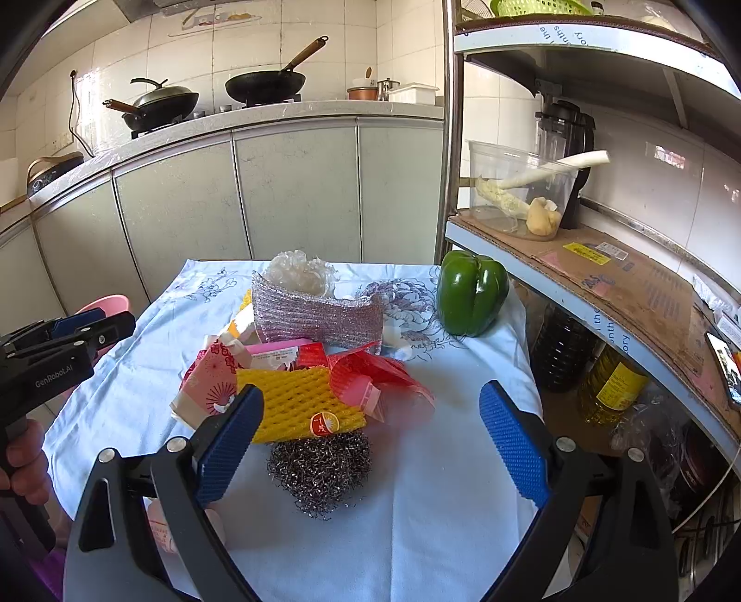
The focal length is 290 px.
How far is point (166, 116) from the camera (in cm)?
64.0
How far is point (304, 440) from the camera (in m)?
0.17
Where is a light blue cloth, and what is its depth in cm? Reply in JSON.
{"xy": [438, 519], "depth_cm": 14.8}
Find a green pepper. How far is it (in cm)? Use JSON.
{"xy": [474, 283], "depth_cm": 26.5}
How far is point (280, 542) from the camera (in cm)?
13.2
